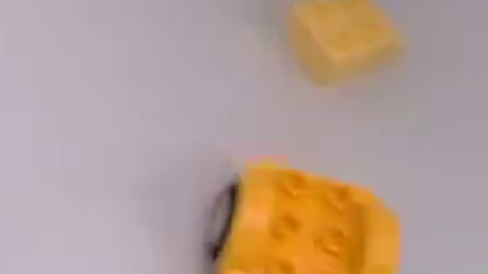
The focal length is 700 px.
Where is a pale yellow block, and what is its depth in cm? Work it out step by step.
Location: (344, 38)
Opposite edges: (295, 49), (385, 17)
Span in pixels = √((385 - 295)² + (49 - 17)²) = 96 px
Physical span ≈ 4.2 cm
Depth = focal length · physical span / span in pixels = 700 · 4.2 / 96 = 30.6 cm
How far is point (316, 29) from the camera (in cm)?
28.2
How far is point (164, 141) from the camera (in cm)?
25.9
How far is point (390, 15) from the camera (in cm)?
32.5
